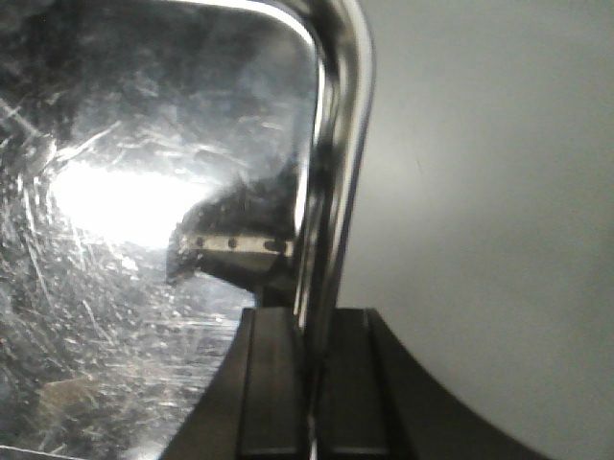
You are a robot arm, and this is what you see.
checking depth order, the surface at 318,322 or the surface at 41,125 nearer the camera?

The surface at 318,322.

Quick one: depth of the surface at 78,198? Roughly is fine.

Approximately 16 centimetres.

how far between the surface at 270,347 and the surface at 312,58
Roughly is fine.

Approximately 8 centimetres.

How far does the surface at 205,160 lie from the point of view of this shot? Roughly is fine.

Approximately 16 centimetres.

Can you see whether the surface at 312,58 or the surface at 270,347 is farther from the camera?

The surface at 312,58.

